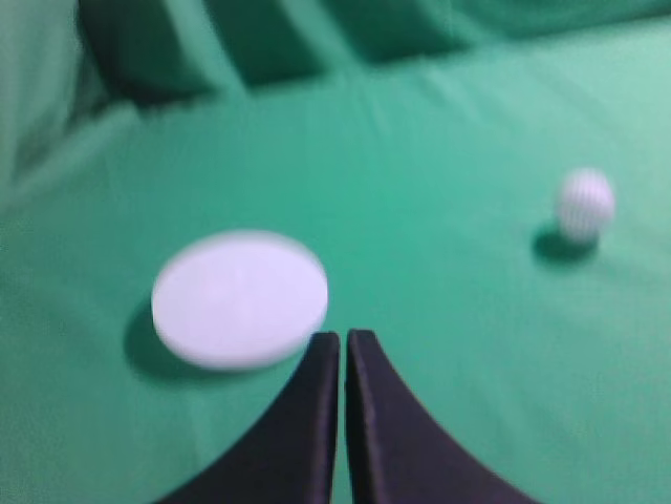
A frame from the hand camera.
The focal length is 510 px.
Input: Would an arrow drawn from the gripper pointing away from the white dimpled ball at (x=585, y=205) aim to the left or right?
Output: left
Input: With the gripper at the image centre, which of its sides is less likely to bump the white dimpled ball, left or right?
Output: left
